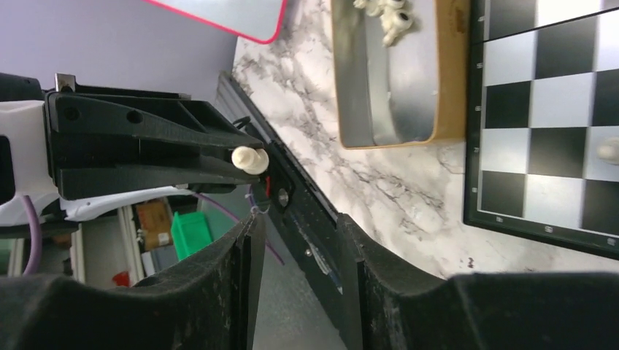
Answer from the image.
Prompt: Looking at the image, how far left or right of the fingertips is the chequered black-and-white chessboard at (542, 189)? A rough figure will do.
Response: 160 mm to the right.

Prompt: How far does the TCP still need to travel forward to reach the level of the chequered black-and-white chessboard? A rough figure will do.
Response: 47 mm.

